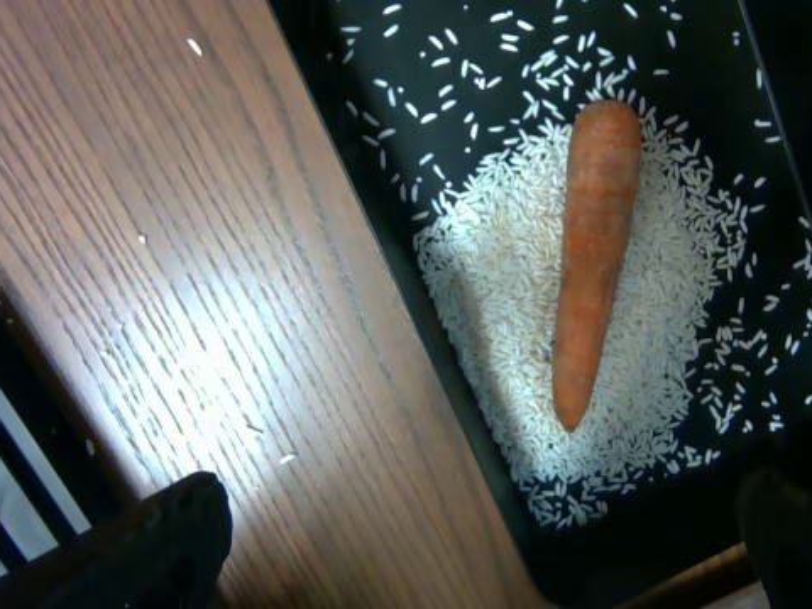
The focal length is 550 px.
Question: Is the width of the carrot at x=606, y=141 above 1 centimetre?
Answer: yes

